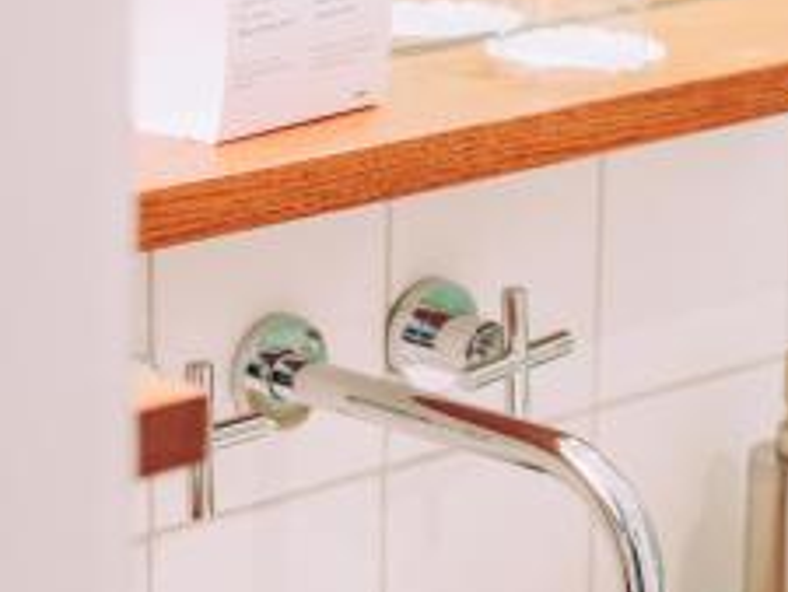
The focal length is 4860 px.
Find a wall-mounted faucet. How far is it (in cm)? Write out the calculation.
Position in the image: (443, 418)
Edges: (253, 327), (646, 509)
Apparent span = sqrt((646 - 253)**2 + (509 - 327)**2) = 433 px
Physical span ~ 20.1 cm
Distance = focal length * physical span / apparent span = 4860 * 20.1 / 433 = 225.6 cm
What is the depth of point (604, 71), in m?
2.321
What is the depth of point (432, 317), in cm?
232.6
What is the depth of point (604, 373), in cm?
247.8
